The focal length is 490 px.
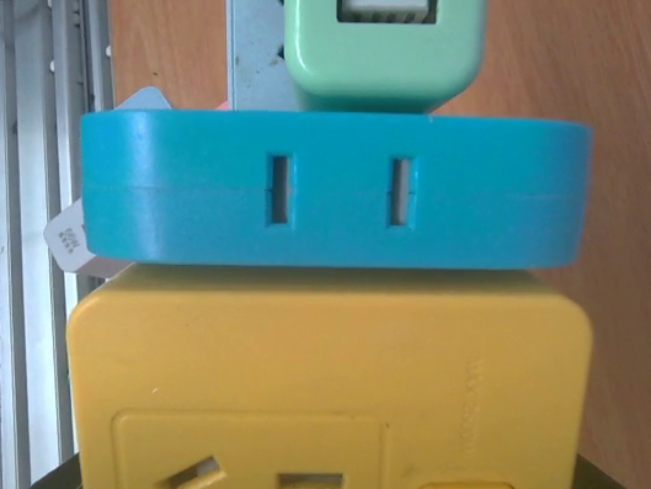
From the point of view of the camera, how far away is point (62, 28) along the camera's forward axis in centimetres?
33.6

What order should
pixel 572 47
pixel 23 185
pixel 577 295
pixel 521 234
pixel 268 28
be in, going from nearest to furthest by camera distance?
pixel 521 234 → pixel 268 28 → pixel 577 295 → pixel 572 47 → pixel 23 185

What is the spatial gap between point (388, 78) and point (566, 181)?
25 millimetres

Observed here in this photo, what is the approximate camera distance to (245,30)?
0.336 feet

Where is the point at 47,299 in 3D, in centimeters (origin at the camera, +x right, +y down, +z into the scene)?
(-17.7, 3.5, 30.3)

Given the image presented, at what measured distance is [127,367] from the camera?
2.07 inches

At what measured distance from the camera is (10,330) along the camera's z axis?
304mm

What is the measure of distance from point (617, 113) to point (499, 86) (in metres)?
0.065

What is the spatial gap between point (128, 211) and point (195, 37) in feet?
1.005

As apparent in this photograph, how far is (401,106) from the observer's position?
6.7 cm

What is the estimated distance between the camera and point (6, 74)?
339mm

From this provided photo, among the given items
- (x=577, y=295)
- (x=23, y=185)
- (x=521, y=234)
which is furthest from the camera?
(x=23, y=185)

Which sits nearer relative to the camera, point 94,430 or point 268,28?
point 94,430

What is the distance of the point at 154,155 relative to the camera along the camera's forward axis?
0.050 m

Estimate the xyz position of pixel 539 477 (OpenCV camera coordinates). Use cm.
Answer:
(2.5, 2.7, 5.6)

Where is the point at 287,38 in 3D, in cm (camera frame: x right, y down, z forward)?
(-0.5, -2.6, 6.2)

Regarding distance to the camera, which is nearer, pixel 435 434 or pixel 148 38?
pixel 435 434

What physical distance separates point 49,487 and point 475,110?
27.3 cm

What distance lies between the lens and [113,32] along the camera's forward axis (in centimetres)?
33.0

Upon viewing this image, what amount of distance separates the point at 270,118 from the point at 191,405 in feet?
0.106

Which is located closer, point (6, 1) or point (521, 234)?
point (521, 234)

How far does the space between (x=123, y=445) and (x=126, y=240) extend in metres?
0.023

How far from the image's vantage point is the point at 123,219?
0.170ft
